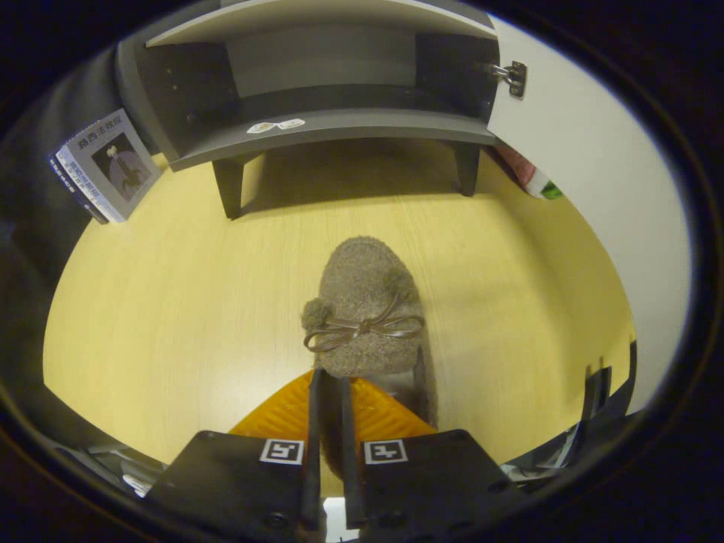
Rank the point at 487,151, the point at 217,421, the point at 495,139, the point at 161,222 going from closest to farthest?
the point at 217,421 < the point at 495,139 < the point at 161,222 < the point at 487,151

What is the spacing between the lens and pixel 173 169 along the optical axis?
6.65 inches

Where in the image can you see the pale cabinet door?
[602, 173]

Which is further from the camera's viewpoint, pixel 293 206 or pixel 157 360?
pixel 293 206

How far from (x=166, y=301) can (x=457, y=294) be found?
0.33 metres

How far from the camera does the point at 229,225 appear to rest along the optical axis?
0.28 m

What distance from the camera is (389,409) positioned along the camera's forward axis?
102 mm

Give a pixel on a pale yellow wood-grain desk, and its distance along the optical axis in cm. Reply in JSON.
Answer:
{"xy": [164, 317], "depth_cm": 20.9}

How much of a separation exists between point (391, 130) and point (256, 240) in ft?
0.66

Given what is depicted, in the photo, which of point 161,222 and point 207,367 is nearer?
point 207,367

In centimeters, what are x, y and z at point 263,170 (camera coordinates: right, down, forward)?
(-14.9, -18.4, 33.4)

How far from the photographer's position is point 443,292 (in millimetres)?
242

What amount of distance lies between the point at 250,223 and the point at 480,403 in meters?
0.34

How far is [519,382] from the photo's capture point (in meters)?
0.19

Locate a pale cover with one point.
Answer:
(108, 166)

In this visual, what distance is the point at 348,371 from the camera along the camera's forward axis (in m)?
0.14

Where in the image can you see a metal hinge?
(512,78)

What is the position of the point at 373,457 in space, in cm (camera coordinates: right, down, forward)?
(0.6, 6.9, 5.8)

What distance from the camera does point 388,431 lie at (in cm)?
8.3

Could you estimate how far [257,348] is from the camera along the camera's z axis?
0.20 m

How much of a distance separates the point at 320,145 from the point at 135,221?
362 mm
